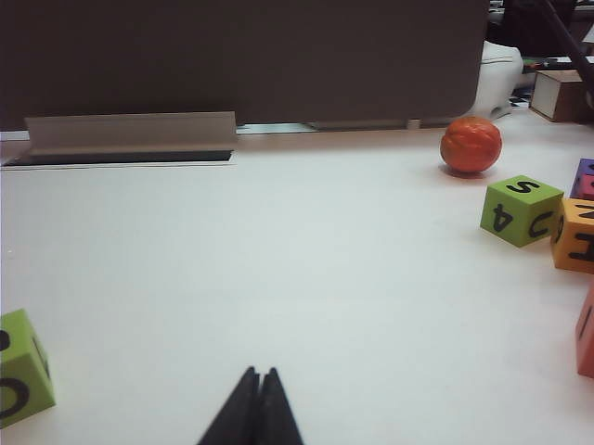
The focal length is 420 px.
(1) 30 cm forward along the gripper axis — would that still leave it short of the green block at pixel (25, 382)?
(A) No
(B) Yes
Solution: A
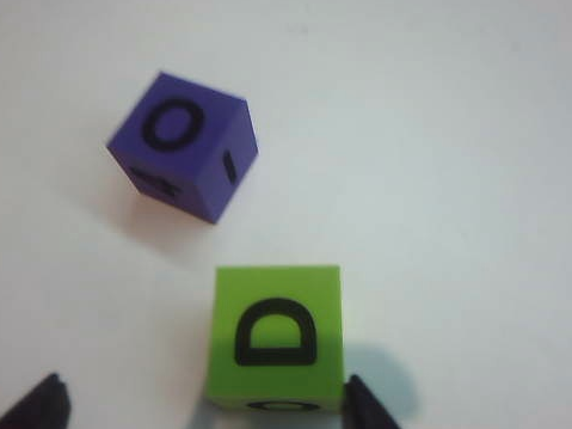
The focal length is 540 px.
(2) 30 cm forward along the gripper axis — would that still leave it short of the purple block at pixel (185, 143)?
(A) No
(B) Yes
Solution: A
